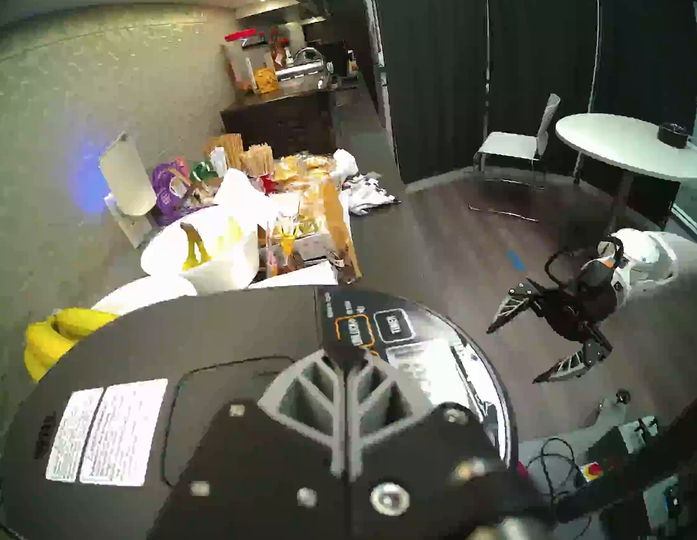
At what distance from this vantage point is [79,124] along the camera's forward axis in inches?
17.76

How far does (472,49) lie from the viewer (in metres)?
2.388

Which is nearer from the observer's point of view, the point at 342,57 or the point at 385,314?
the point at 385,314

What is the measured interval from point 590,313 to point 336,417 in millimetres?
425

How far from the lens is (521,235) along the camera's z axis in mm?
2152

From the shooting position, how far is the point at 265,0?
1162 mm

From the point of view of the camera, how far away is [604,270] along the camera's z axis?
344mm

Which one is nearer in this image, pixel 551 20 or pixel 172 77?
pixel 172 77

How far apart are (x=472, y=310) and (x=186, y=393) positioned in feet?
5.756

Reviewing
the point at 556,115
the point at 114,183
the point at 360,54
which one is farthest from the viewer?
the point at 360,54

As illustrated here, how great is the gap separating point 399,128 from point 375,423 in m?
3.023

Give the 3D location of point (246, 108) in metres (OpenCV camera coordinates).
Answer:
(-0.330, -0.525, 0.935)

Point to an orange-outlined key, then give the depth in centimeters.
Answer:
(353,329), 15.9 centimeters

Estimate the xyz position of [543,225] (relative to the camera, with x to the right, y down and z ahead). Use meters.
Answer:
(1.502, -0.341, 2.207)

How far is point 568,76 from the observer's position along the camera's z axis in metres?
2.211

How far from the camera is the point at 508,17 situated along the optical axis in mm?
2150

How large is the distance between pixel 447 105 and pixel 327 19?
1.967m

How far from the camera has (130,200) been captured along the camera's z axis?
1.718 feet
